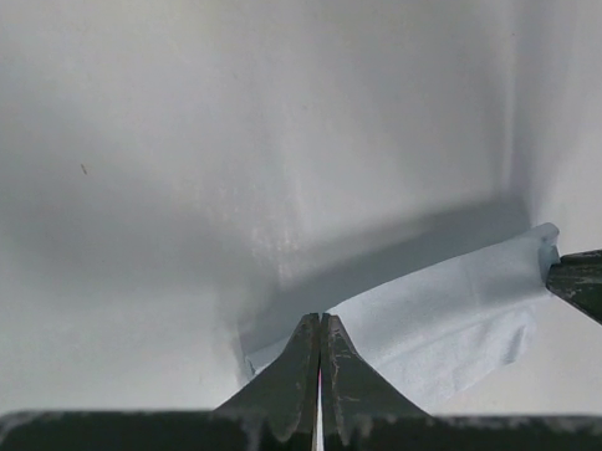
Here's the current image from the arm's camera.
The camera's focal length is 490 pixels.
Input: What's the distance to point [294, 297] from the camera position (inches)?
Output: Around 6.2 in
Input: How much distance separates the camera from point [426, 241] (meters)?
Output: Around 0.178 m
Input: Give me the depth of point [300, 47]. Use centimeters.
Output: Around 14.2 cm
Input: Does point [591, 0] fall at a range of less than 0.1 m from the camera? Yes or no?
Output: No
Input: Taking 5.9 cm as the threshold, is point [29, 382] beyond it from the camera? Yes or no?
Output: Yes
